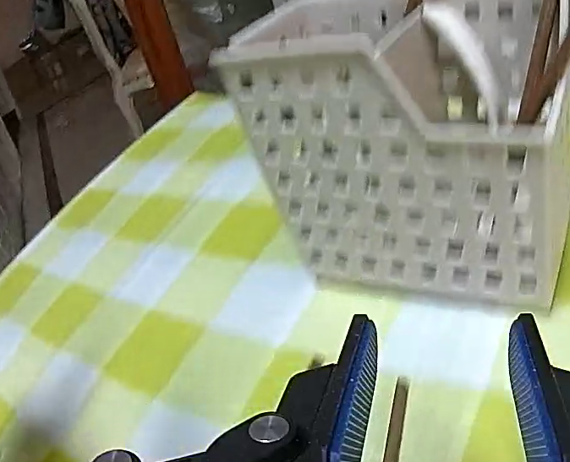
Question: Please report the distance between the lens and the white spoon at x=470, y=52.
Answer: The white spoon at x=470, y=52 sits about 22.3 centimetres away.

Question: Please report the distance between the lens and the white perforated basket at x=420, y=197.
Answer: The white perforated basket at x=420, y=197 sits about 22.1 centimetres away.

Question: Please report the distance between the lens and the point at x=342, y=399.
Answer: The point at x=342, y=399 sits about 9.3 centimetres away.

Question: Please report the distance between the lens and the point at x=412, y=150.
Answer: The point at x=412, y=150 sits about 20.6 centimetres away.

